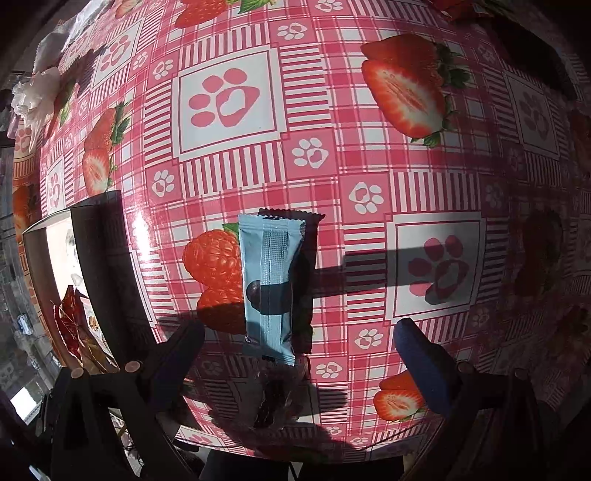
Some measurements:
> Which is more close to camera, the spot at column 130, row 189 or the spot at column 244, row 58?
The spot at column 244, row 58
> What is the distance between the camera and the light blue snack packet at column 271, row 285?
About 13.2 cm
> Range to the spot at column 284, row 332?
About 14.1 cm
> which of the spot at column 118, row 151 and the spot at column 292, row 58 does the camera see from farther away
The spot at column 118, row 151
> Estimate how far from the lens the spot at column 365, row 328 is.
About 16.0 cm
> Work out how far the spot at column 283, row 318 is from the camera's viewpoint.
About 13.8 cm
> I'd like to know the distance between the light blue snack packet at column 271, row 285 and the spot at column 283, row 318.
About 2.4 cm
